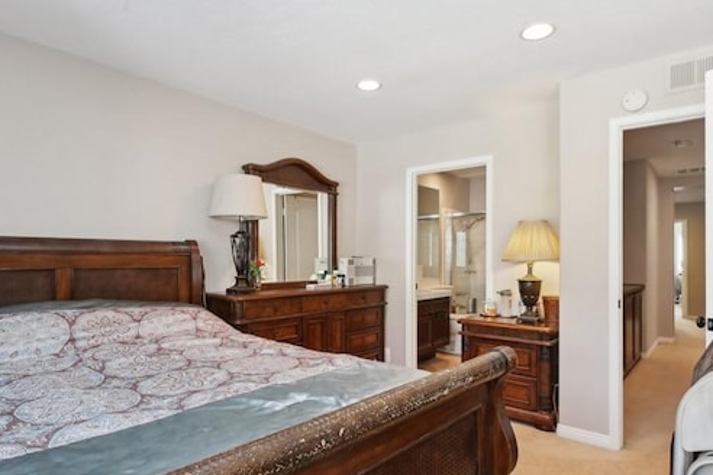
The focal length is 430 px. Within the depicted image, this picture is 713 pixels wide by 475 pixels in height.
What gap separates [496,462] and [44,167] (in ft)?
9.21

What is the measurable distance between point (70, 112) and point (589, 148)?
10.7ft

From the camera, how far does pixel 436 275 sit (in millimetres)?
5758

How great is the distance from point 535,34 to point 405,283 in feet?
8.37

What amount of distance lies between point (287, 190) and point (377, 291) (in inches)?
51.4

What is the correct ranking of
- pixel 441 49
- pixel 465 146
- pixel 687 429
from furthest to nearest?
1. pixel 465 146
2. pixel 441 49
3. pixel 687 429

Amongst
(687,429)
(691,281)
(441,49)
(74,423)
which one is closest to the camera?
(687,429)

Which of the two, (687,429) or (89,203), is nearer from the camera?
(687,429)

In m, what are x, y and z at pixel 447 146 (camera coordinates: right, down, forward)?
(0.86, -0.85, 4.10)

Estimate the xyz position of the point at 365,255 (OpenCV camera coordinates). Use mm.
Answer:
(106, 204, 4643)

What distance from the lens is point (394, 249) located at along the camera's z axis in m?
4.43

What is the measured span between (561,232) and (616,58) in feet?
3.60

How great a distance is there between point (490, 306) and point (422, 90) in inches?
70.6

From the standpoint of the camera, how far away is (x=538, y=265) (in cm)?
352

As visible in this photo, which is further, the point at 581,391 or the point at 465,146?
the point at 465,146

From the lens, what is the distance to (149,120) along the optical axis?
304 cm

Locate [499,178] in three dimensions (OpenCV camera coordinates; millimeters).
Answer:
(1235, -500, 3731)

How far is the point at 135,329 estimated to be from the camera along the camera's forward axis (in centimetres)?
230

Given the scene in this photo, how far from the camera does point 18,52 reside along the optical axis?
2486mm

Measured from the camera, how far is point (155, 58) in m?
2.71

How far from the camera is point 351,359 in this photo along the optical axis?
187 cm

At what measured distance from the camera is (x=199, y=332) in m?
2.49

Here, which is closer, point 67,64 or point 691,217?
point 67,64
